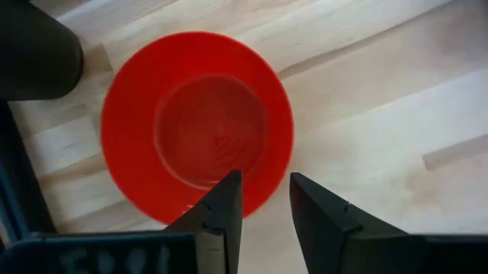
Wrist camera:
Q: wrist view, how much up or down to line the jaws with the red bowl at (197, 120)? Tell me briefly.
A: Go 0.2 inches up.
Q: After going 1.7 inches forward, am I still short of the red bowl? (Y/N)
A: Y
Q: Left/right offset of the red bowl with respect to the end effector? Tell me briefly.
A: Roughly 1.9 inches to the left.
